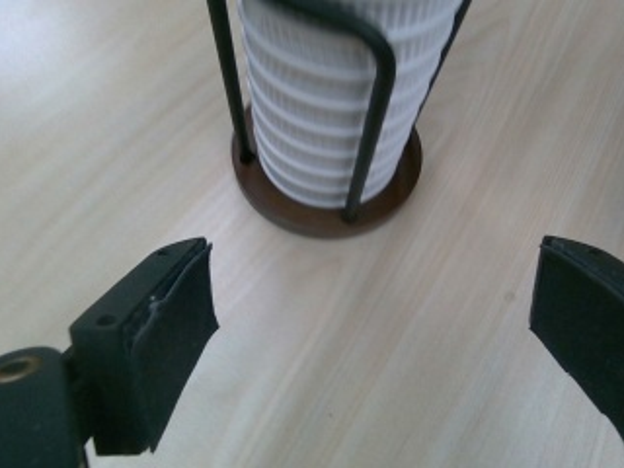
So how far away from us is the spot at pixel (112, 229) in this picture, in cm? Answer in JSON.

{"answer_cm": 22.2}

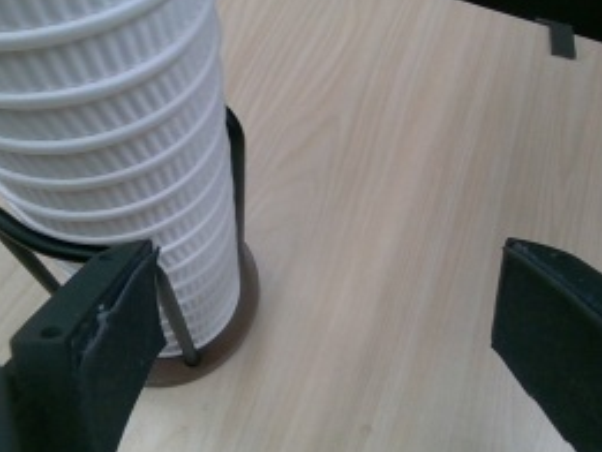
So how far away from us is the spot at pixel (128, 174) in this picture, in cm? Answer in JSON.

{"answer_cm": 13.2}

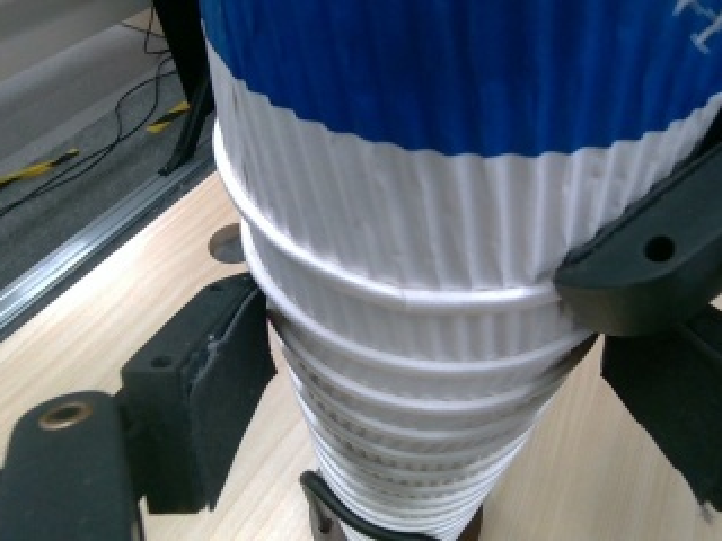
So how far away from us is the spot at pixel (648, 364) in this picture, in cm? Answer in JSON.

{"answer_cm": 8.2}

